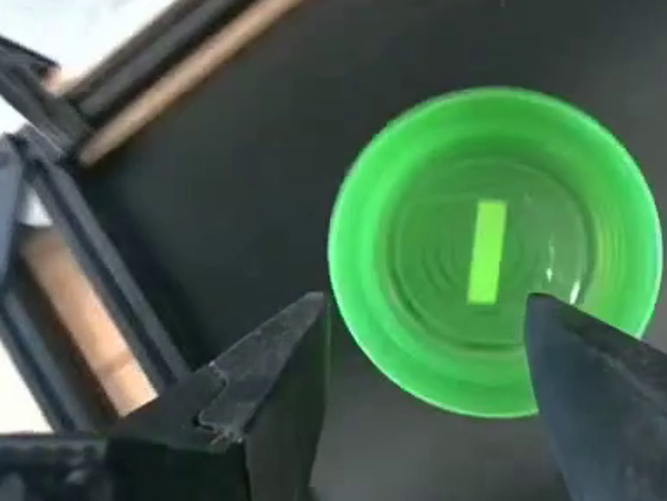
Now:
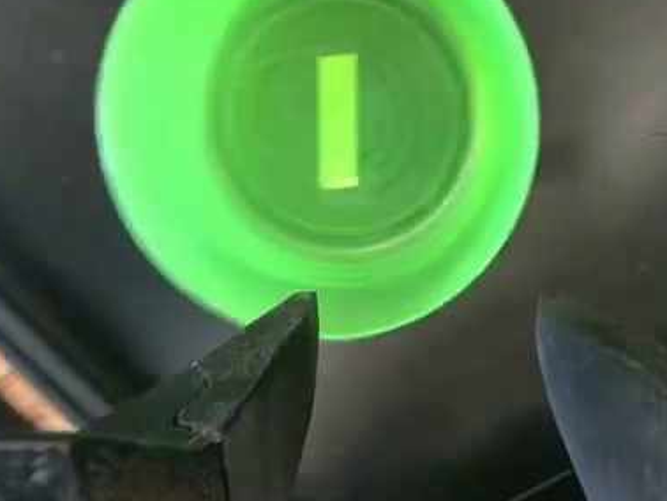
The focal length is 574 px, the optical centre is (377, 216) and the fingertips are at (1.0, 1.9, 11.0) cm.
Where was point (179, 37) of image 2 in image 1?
[383, 174]
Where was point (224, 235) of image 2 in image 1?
[385, 321]
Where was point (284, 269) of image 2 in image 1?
[428, 359]
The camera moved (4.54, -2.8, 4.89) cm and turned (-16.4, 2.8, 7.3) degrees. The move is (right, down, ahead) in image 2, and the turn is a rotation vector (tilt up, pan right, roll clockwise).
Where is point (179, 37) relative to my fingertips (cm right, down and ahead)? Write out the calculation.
Match in image 1: (383, 174)
Lens distortion: small
Without the rotation = (383, 174) rotated by (16.4, -2.8, -7.3) degrees = (338, 2)
Shift in x = 338 - 179 = 159 px
Pixels from centre = 338 - 377 = -39 px
Depth = (focal length * move right - pixels from centre * move ahead) / shift = (574 * 4.54 - (-39) * 4.89) / 159 = (2605.96 - (-190.71)) / 159 = 2796.67 / 159 = 17.6 cm
Right of the camera = (x - centre x) * depth / focal length = (179 - 377) * 17.6 / 574 = -6.1 cm
Down from the camera = (y - centre y) * depth / focal length = (37 - 216) * 17.6 / 574 = -5.5 cm
Offset = (right, down, depth) - fingertips = (-6.1, -5.5, 17.6) - (1.0, 1.9, 11.0) = (-7.1, -7.4, 6.6) cm
Between the fingers? no
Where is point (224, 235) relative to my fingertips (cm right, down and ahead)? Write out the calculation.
Match in image 1: (385, 321)
Lens distortion: small
Without the rotation = (385, 321) rotated by (16.4, -2.8, -7.3) degrees = (360, 156)
Shift in x = 360 - 224 = 136 px
Pixels from centre = 360 - 377 = -17 px
Depth = (focal length * move right - pixels from centre * move ahead) / shift = (574 * 4.54 - (-17) * 4.89) / 136 = (2605.96 - (-83.13)) / 136 = 2689.09 / 136 = 19.8 cm
Right of the camera = (x - centre x) * depth / focal length = (224 - 377) * 19.8 / 574 = -5.3 cm
Down from the camera = (y - centre y) * depth / focal length = (235 - 216) * 19.8 / 574 = 0.7 cm
Offset = (right, down, depth) - fingertips = (-5.3, 0.7, 19.8) - (1.0, 1.9, 11.0) = (-6.3, -1.2, 8.8) cm
Between the fingers? no
